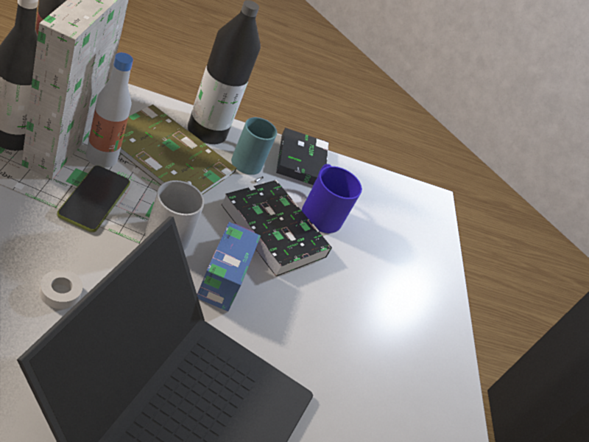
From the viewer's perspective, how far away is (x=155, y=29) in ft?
11.01

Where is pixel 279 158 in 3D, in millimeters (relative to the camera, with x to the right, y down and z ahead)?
(-32, -133, 1534)

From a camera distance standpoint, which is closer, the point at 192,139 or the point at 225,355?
the point at 225,355

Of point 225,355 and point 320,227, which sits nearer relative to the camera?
point 225,355

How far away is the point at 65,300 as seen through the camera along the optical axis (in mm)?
1104

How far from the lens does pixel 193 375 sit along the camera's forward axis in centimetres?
110.0

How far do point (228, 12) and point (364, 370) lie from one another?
111.23 inches

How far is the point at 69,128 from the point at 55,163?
6.8 cm

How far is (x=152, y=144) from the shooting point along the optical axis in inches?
55.93

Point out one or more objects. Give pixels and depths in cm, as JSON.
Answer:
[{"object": "box", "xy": [301, 156], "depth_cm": 154.7}, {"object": "phone", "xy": [93, 199], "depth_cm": 127.6}]

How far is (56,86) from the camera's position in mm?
1149

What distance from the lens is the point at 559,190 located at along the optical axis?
3.33 metres

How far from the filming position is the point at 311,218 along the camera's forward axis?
143.1 centimetres

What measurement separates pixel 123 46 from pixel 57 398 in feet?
8.29

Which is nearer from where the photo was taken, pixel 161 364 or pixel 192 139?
pixel 161 364

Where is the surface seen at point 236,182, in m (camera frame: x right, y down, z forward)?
(-0.117, -0.079, 1.455)

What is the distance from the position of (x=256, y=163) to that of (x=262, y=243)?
212 mm

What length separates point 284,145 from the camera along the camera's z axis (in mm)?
1553
